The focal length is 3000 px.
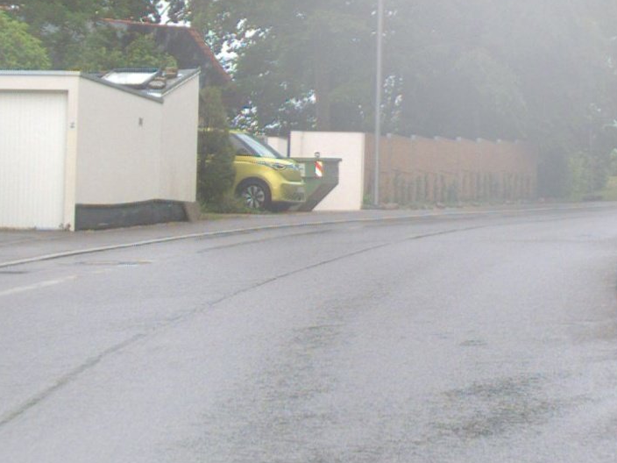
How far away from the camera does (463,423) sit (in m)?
15.9

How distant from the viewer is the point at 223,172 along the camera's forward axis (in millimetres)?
64903

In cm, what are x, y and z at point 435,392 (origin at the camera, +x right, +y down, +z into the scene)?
(76, 96, 1807)

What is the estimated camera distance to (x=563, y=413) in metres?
16.5

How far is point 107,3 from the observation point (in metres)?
78.0

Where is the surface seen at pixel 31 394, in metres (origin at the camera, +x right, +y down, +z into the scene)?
(-1.65, 0.96, 17.86)

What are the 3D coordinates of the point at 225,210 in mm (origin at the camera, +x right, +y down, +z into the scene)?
(-1581, -409, 57396)

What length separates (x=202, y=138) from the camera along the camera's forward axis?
184 feet

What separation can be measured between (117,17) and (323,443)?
63.5m

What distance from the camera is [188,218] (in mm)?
54586

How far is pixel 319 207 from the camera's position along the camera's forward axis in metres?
69.8

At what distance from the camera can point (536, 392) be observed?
17989 millimetres

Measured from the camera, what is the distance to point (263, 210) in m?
60.6
